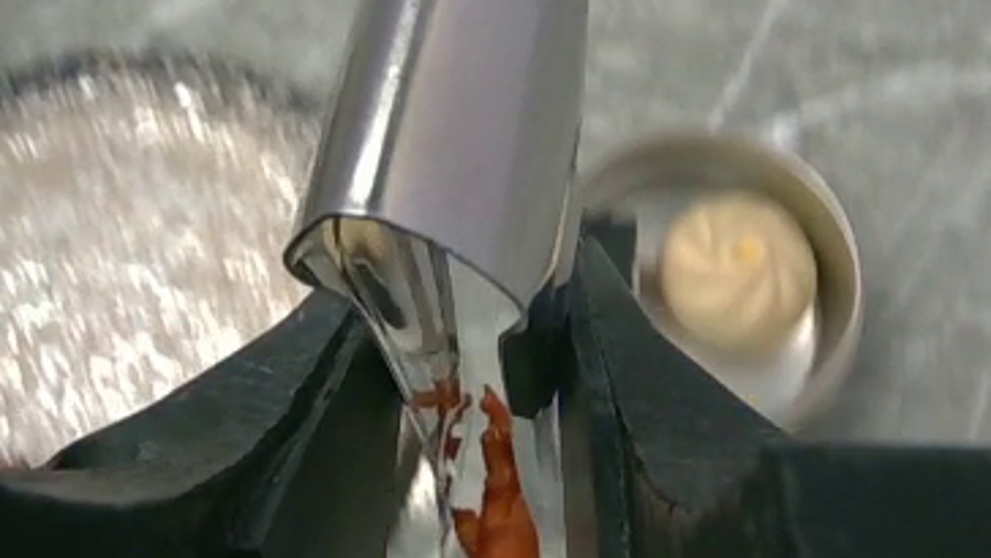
- estimated width of the pale round ball @ [736, 270]: 2.3 in.
- the speckled round plate @ [77, 221] range from camera: 17.3 in.
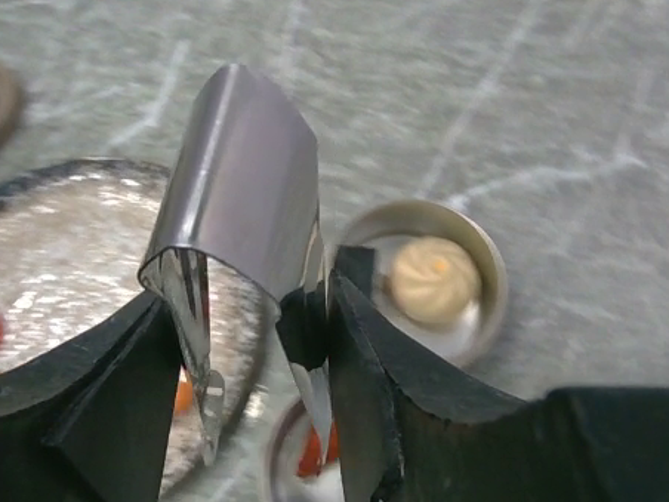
- the pale round ball range from camera: 14.6 in.
